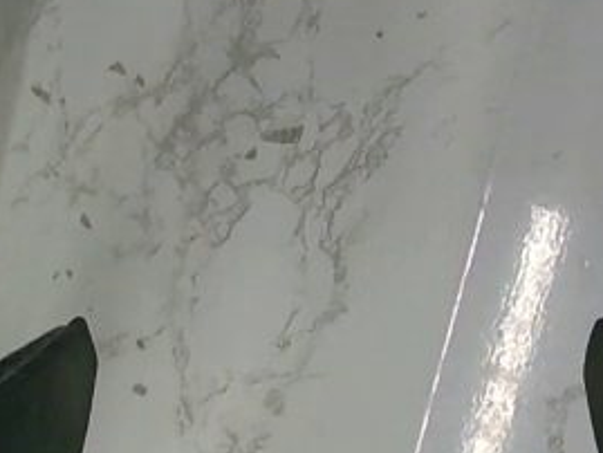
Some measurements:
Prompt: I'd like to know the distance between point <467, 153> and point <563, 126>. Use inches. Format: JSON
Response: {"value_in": 1.8}

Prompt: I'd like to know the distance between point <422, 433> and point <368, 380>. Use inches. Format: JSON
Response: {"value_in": 1.4}

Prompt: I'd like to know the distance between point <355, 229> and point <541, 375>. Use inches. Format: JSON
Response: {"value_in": 4.4}

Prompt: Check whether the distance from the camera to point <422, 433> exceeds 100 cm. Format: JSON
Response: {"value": false}

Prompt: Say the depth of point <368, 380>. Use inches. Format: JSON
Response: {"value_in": 16.3}

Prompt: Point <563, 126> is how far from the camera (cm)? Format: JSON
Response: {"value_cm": 36.4}

